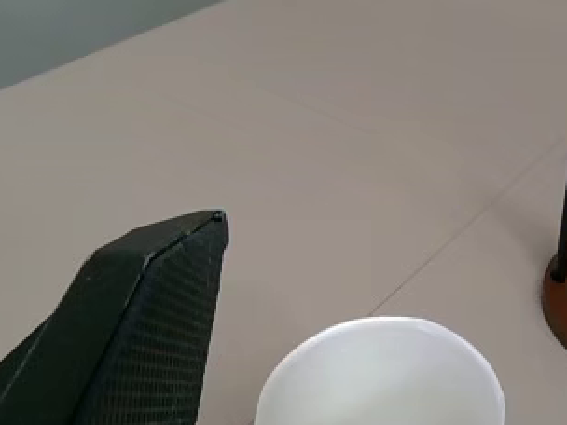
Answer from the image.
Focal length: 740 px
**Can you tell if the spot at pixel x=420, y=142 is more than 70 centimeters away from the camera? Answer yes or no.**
no

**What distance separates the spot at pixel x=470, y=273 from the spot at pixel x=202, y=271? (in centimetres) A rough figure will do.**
around 30 centimeters

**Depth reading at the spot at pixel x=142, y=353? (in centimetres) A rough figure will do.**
around 7 centimeters

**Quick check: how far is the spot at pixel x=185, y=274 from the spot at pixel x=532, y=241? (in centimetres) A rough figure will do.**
around 33 centimeters

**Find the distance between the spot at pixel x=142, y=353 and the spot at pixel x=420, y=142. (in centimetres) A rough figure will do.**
around 42 centimeters

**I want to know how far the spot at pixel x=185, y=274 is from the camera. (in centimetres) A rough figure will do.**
around 9 centimeters

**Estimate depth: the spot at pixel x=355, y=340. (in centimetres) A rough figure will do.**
around 24 centimeters

